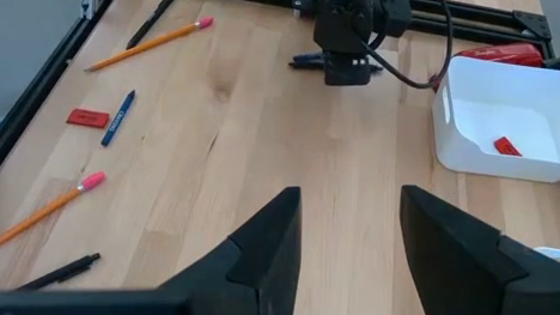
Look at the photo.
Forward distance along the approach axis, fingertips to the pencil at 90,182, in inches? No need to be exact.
Approx. 12 inches.
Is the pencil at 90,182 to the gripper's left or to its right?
I'd say left.
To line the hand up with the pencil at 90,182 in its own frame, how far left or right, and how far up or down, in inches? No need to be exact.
Move 11 inches to the left and 6 inches down.
